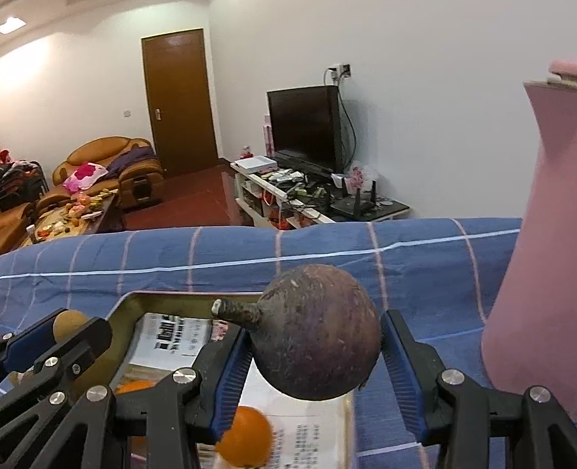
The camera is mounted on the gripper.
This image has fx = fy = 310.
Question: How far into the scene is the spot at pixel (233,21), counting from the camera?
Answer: ~2.74 m

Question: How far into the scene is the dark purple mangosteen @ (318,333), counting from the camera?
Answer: ~0.09 m

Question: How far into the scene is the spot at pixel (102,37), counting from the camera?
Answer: ~3.02 m

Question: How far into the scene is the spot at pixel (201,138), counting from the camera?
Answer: ~4.22 m

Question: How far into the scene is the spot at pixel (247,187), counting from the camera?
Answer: ~2.30 m

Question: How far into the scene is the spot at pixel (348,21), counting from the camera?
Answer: ~1.30 m

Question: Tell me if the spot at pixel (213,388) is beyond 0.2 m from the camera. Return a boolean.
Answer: false

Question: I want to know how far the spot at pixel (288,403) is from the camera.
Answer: ~0.19 m

